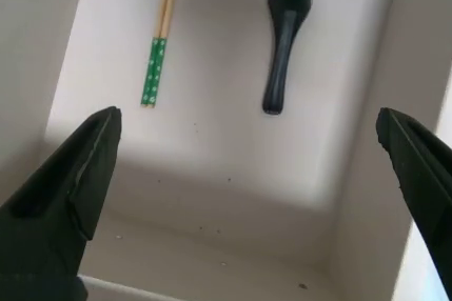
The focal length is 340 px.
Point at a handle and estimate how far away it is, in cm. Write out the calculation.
Position in the image: (273, 100)
Opposite edges: (271, 114), (287, 11)
Span in pixels = √((287 - 271)² + (114 - 11)²) = 104 px
True span ≈ 11.1 cm
Depth = focal length · true span / span in pixels = 340 · 11.1 / 104 = 36.3 cm
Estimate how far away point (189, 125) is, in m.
0.395
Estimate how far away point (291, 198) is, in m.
0.387
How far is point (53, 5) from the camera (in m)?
0.338
